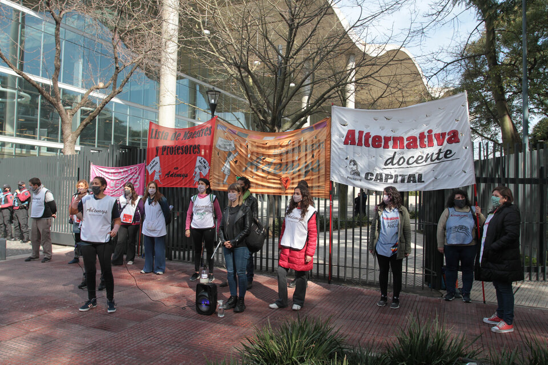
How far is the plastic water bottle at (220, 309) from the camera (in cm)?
535.5
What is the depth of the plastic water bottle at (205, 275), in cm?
542.2
